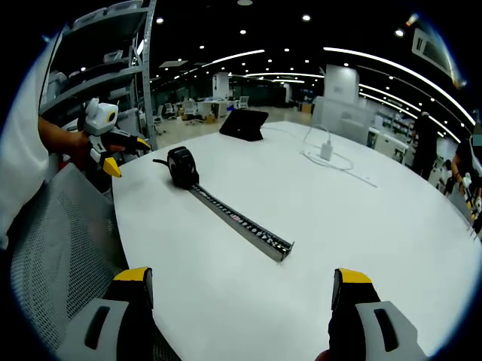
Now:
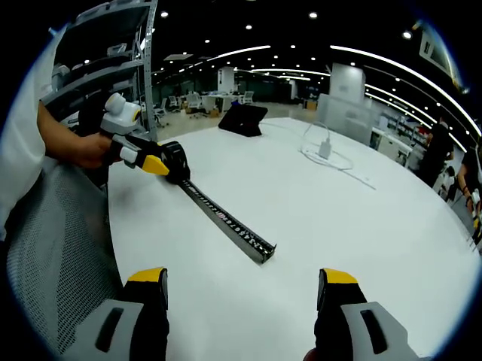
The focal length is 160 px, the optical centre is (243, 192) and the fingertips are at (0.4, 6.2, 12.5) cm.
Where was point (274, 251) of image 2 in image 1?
[291, 249]
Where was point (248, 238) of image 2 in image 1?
[265, 237]
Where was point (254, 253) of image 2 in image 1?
[273, 251]
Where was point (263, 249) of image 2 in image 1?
[281, 248]
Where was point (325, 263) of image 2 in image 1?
[338, 260]
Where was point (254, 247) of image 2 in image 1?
[273, 246]
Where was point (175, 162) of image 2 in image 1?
[183, 167]
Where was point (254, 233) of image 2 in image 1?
[271, 233]
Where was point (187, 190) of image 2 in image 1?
[198, 195]
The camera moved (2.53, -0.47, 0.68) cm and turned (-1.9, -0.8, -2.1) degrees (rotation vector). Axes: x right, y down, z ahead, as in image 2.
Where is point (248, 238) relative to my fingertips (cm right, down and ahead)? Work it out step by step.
In image 1: (265, 237)
Lens distortion: small
Corrected for the turn = (265, 237) rotated by (1.9, 0.8, 2.1) degrees = (266, 232)
Shift in x = 266 - 248 = 18 px
Pixels from centre = 266 - 243 = 23 px
Depth = (focal length · move right - pixels from centre · move ahead) / shift = (160 · 2.53 - 23 · 0.68) / 18 = (404.8 - 15.64) / 18 = 389.16 / 18 = 21.6 cm
Right of the camera ≈ 0.7 cm
Down from the camera ≈ 6.4 cm
From the fingertips = (right, down, depth) - fingertips = (0.7, 6.4, 21.6) - (0.4, 6.2, 12.5) = (0.3, 0.2, 9.1) cm
Is that point where the fingertips would close? no
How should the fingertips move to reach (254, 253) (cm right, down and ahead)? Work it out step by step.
In image 1: (273, 251)
Lens distortion: small
Corrected for the turn = (273, 251) rotated by (1.9, 0.8, 2.1) degrees = (273, 246)
Shift in x = 273 - 254 = 19 px
Pixels from centre = 273 - 243 = 30 px
Depth = (focal length · move right - pixels from centre · move ahead) / shift = (160 · 2.53 - 30 · 0.68) / 19 = (404.8 - 20.4) / 19 = 384.4 / 19 = 20.2 cm
Right of the camera ≈ 1.6 cm
Down from the camera ≈ 8.2 cm
From the fingertips = (right, down, depth) - fingertips = (1.6, 8.2, 20.2) - (0.4, 6.2, 12.5) = (1.2, 2.0, 7.7) cm
Is that point where the fingertips would close? no
